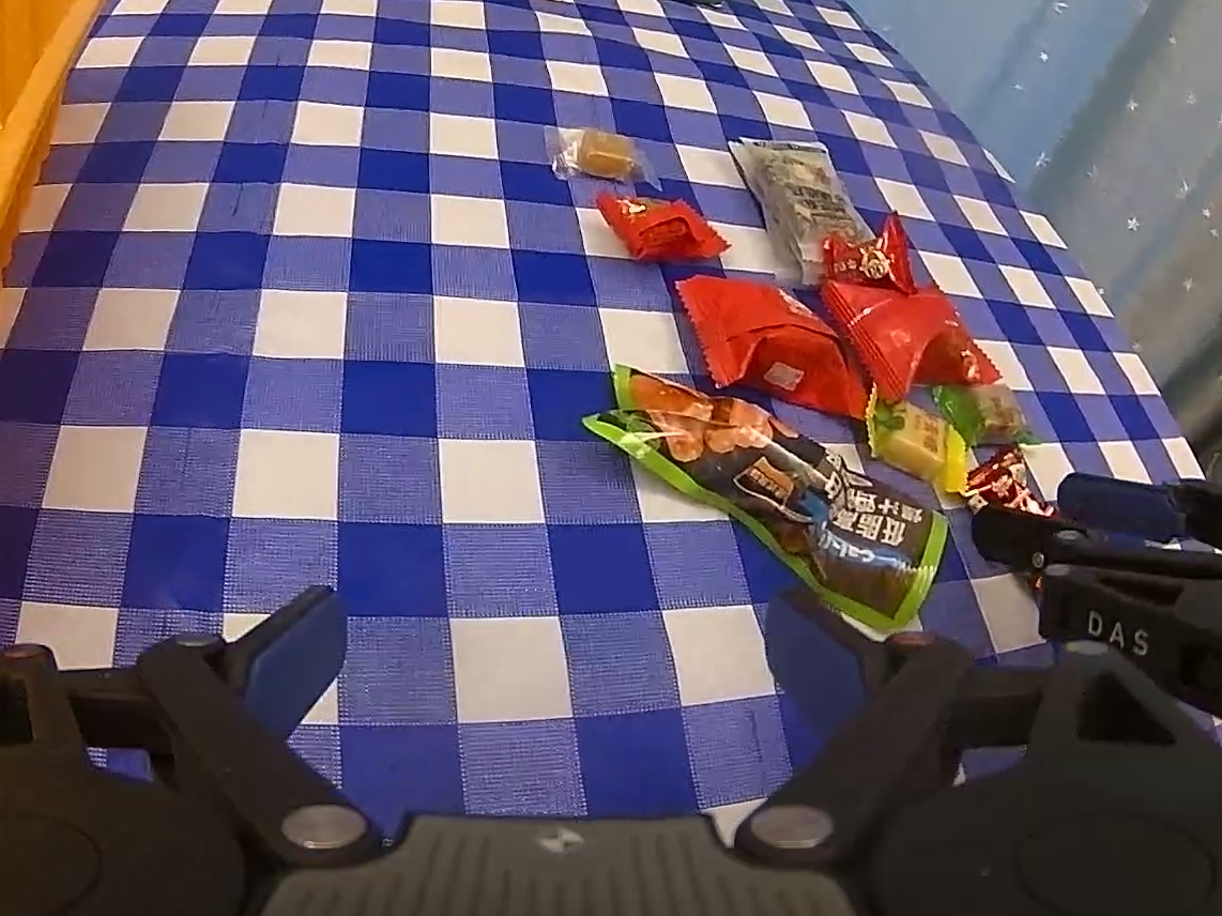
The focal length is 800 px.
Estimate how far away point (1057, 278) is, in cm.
37.0
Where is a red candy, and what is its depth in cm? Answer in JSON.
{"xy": [910, 342], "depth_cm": 26.0}
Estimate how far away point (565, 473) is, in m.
0.227
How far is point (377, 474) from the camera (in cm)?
21.3
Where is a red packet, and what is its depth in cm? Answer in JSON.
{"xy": [761, 338], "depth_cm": 24.6}
